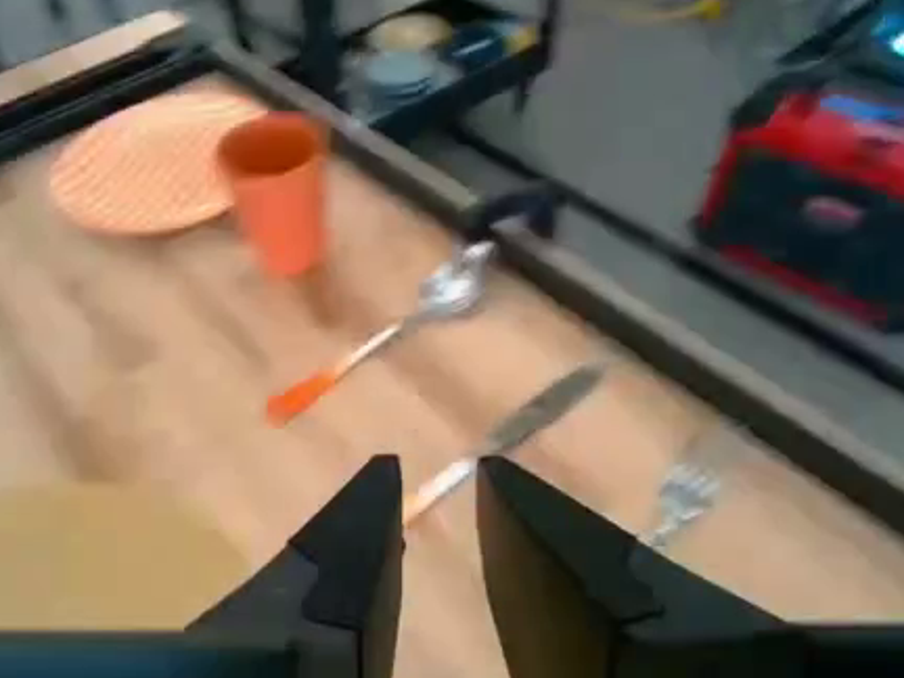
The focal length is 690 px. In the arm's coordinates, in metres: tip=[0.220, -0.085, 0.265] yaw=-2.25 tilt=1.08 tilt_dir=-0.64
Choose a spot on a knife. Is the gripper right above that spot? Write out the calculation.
Knife: at (559, 398)
Going straight down, the gripper lands: below the picture
Gap right in the picture ≈ 0.086 m
Gap up in the picture ≈ 0.229 m
Picture right, in the arm's axes = (cos(yaw), sin(yaw)) = (cos(-2.25), sin(-2.25)) = (-0.628, -0.778)
Picture up, in the arm's axes = (-sin(yaw), cos(yaw)) = (0.778, -0.628)
Move = gap right * picture right + gap up * picture up = 0.086 * (-0.628, -0.778) + 0.229 * (0.778, -0.628) = (0.124, -0.211) m
New position = tip + move = (0.220, -0.085) + (0.124, -0.211) = (0.344, -0.296) m
Length of the move = sqrt(0.124^2 + (-0.211)^2) = 0.245 m
Lined up (within 0.02 m)? 0.245 >= 0.02, so no
